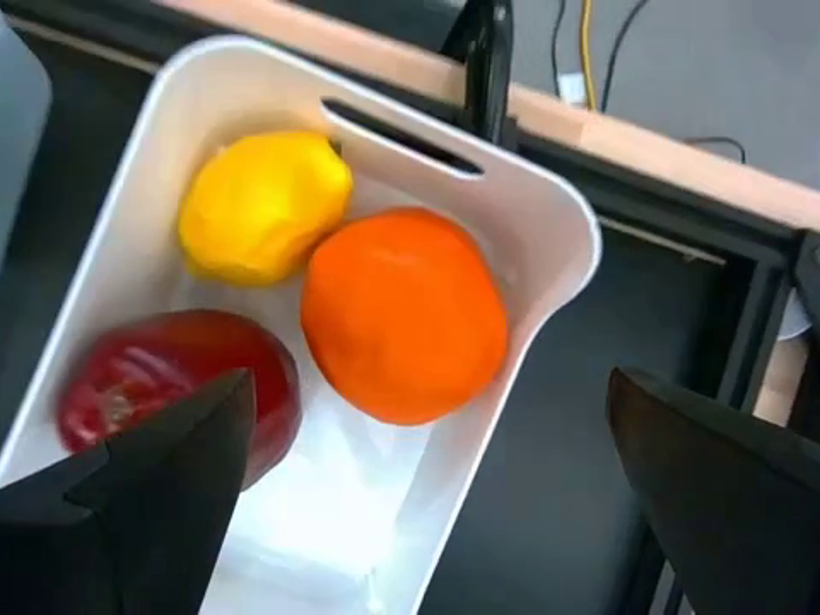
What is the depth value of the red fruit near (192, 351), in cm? 16.2 centimetres or so.
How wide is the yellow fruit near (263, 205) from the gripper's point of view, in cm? I'd estimate 5.8 centimetres.
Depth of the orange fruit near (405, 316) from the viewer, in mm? It's roughly 179 millimetres from the lens.
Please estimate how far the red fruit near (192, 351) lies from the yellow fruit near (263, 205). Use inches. 2.1 inches or so.
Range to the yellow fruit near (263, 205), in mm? It's roughly 185 millimetres from the lens.
